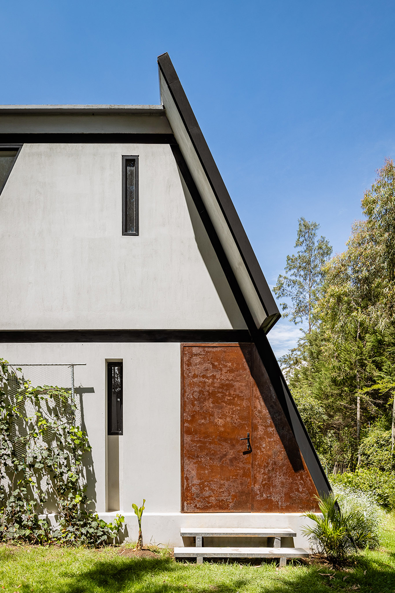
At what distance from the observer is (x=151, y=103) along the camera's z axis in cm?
483

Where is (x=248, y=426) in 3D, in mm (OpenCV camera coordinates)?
(675, 1721, 4379)

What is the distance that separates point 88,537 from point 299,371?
65.9 feet

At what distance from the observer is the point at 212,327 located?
15.0ft

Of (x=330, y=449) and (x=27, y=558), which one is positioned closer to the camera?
(x=27, y=558)

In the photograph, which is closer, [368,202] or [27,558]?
[27,558]

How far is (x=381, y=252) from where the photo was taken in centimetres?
1154

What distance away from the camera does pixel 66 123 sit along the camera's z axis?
4820mm

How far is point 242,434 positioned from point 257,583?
149 centimetres

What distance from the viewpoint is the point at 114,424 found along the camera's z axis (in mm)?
4523

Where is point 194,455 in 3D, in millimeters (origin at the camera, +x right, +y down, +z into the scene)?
(-35, 2079, 4312)

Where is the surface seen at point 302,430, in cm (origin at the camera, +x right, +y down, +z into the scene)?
(139, 178, 439)

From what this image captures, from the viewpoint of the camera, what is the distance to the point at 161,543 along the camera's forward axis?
4125mm

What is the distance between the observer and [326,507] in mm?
4039

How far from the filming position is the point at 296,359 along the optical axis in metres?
24.2

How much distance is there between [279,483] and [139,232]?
386 centimetres

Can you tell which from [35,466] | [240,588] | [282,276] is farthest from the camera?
[282,276]

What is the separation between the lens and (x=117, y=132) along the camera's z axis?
4.82 meters

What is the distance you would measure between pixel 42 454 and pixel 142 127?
4.67 metres

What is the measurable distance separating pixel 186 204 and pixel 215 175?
1.04m

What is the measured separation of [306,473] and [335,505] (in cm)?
48

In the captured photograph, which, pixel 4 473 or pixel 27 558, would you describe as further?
pixel 4 473

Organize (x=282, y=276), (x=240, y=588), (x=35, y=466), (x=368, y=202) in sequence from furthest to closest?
(x=282, y=276)
(x=368, y=202)
(x=35, y=466)
(x=240, y=588)
